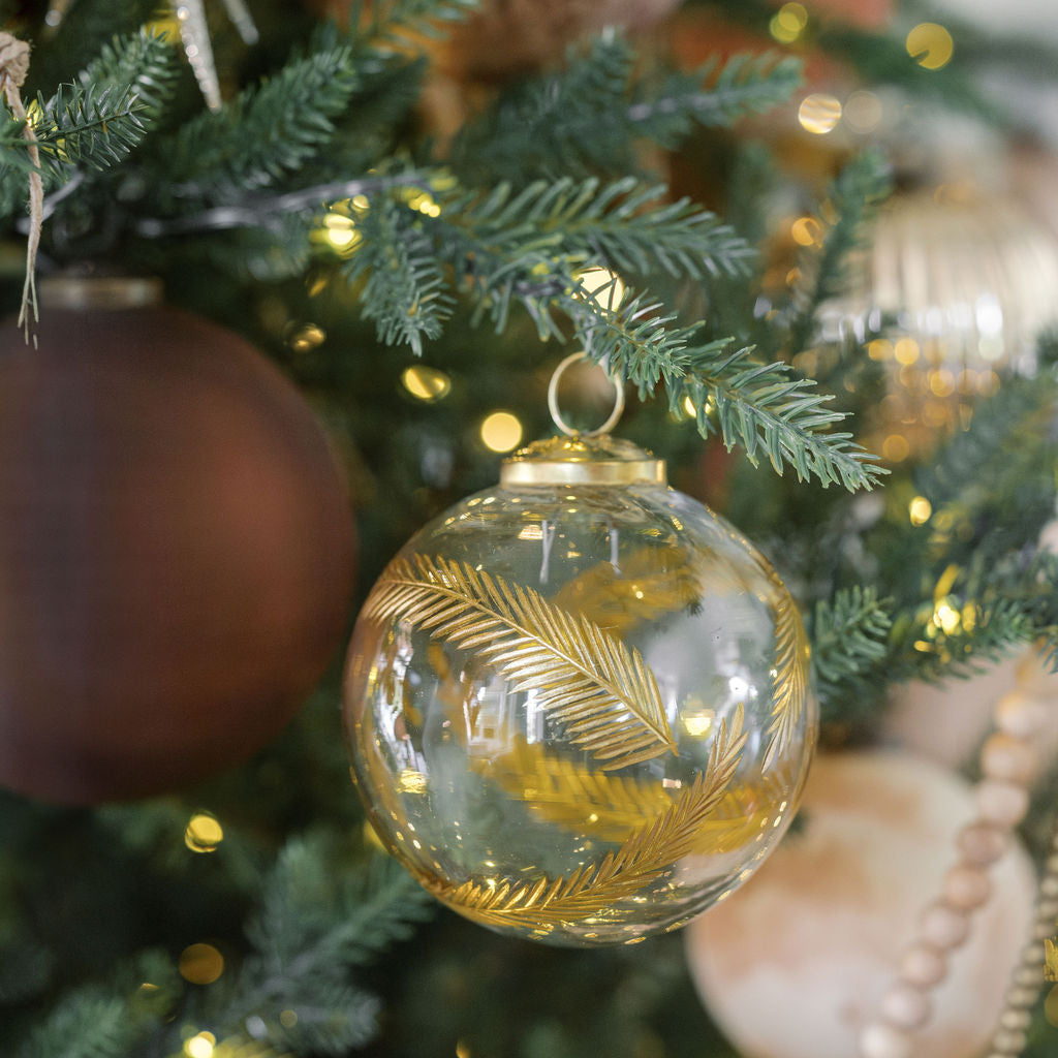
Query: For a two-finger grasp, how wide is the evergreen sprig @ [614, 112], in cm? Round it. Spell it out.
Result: Three centimetres
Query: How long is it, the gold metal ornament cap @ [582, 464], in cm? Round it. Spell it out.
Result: Three centimetres
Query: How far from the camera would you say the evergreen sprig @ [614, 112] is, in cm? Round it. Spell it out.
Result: Thirty-two centimetres
